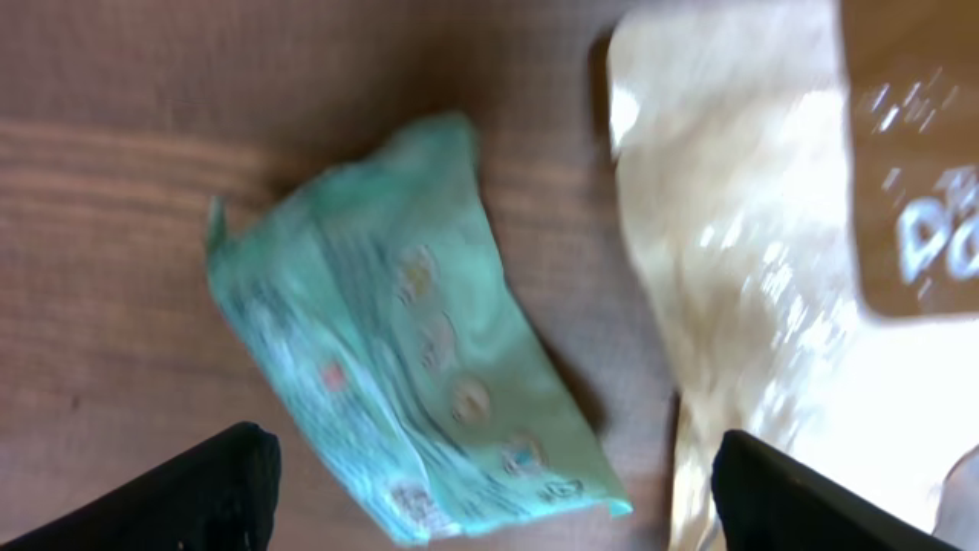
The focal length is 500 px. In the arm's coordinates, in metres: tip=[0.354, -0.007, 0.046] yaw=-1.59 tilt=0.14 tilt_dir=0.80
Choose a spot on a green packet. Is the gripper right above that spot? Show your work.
Green packet: at (364, 299)
Spot straight below the gripper: (502, 352)
Error right in the image ≈ -0.030 m
Error up in the image ≈ 0.020 m
Image right, in the arm's axes = (cos(yaw), sin(yaw)) = (cos(-1.59), sin(-1.59)) = (-0.019, -1.000)
Image up, in the arm's axes = (-sin(yaw), cos(yaw)) = (1.000, -0.019)
Move = error right * image right + error up * image up = -0.030 * (-0.019, -1.000) + 0.020 * (1.000, -0.019) = (0.021, 0.030) m
New position = tip + move = (0.354, -0.007) + (0.021, 0.030) = (0.375, 0.023) m
Length of the move = sqrt(0.021^2 + 0.030^2) = 0.037 m
Lined up (within 0.02 m)? 0.037 >= 0.02, so no
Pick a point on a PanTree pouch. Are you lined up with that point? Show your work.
PanTree pouch: at (800, 193)
Spot straight below the gripper: (502, 352)
Error right in the image ≈ 0.060 m
Error up in the image ≈ 0.047 m
Image right, in the arm's axes = (cos(yaw), sin(yaw)) = (cos(-1.59), sin(-1.59)) = (-0.019, -1.000)
Image up, in the arm's axes = (-sin(yaw), cos(yaw)) = (1.000, -0.019)
Move = error right * image right + error up * image up = 0.060 * (-0.019, -1.000) + 0.047 * (1.000, -0.019) = (0.046, -0.061) m
New position = tip + move = (0.354, -0.007) + (0.046, -0.061) = (0.400, -0.068) m
Length of the move = sqrt(0.046^2 + (-0.061)^2) = 0.076 m
Lined up (within 0.02 m)? 0.076 >= 0.02, so no
